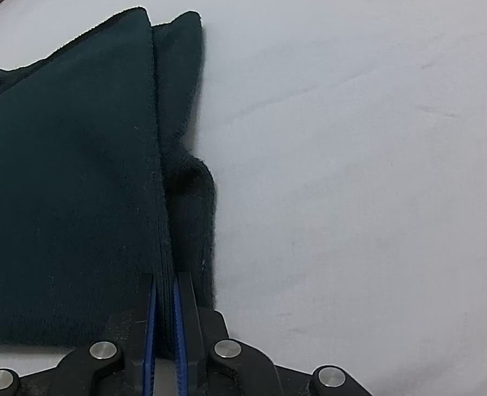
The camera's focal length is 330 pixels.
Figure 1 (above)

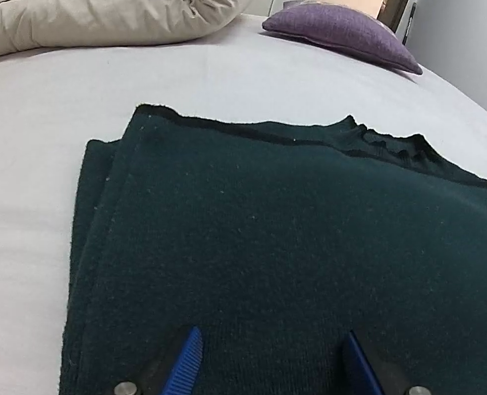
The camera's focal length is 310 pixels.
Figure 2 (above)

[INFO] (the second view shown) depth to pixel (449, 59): 151.2 cm.
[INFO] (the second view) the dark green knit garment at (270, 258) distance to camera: 12.9 cm.
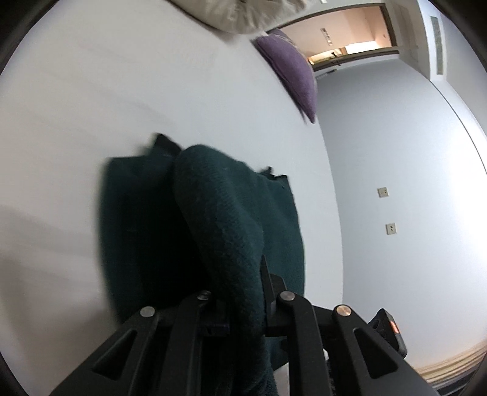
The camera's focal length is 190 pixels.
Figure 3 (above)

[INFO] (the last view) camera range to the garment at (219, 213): 8.9 cm.
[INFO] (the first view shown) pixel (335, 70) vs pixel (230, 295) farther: Pixel (335, 70).
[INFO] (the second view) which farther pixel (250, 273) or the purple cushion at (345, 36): The purple cushion at (345, 36).
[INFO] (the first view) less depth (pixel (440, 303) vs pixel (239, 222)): Pixel (440, 303).
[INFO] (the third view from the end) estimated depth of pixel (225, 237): 12.3 cm.
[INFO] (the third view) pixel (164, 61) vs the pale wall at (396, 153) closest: Pixel (164, 61).
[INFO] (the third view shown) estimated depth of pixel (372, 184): 127.8 cm.
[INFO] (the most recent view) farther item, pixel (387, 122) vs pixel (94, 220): Pixel (387, 122).
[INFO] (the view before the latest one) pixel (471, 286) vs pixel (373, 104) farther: Pixel (373, 104).
